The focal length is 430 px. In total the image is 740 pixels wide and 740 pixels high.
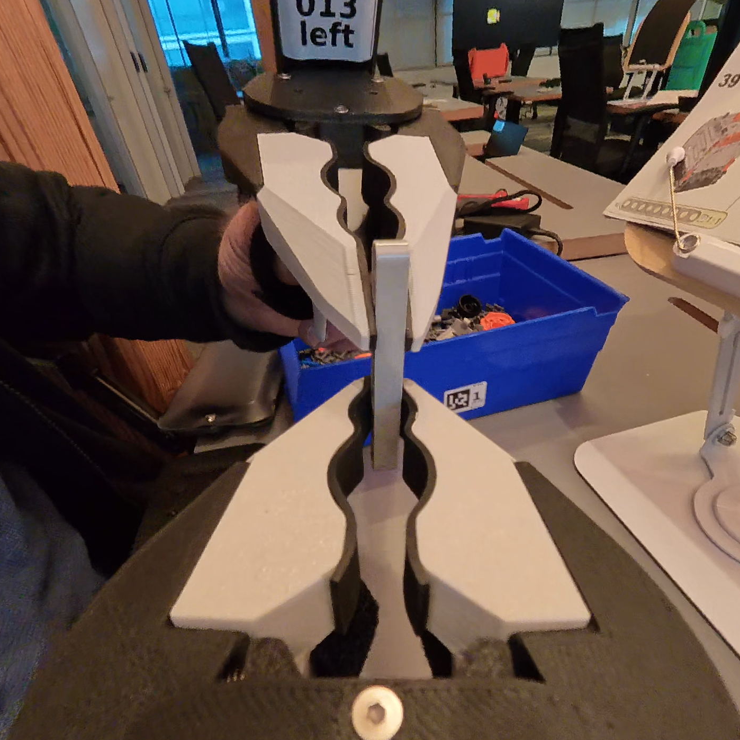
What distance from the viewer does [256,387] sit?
1.471 feet

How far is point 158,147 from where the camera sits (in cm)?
463.7

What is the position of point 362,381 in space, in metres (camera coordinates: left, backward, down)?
(0.002, -0.127, 0.005)

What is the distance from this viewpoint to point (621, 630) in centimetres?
5.7

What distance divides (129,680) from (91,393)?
18.85 inches

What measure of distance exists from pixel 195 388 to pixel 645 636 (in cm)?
46.0

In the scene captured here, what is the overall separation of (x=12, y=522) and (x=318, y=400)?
19.7 centimetres

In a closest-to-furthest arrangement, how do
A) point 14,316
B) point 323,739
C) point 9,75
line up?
point 323,739 < point 14,316 < point 9,75

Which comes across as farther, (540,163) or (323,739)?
(540,163)

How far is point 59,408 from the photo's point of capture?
32.4 cm

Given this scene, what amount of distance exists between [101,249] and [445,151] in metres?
0.267

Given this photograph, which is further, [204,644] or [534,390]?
[534,390]

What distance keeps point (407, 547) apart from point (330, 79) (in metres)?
0.203

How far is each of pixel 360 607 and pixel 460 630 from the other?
0.743ft

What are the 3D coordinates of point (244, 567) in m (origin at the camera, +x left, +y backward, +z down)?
(0.021, -0.068, 0.033)

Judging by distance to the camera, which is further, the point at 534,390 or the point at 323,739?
the point at 534,390

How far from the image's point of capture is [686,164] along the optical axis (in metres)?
0.290

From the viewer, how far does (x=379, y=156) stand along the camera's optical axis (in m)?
0.159

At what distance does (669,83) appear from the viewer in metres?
2.490

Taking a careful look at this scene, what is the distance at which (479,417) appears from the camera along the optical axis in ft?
1.327

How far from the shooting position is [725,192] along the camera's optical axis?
9.83 inches

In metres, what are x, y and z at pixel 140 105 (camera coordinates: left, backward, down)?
(2.139, -4.423, -2.425)

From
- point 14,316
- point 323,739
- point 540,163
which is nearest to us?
point 323,739
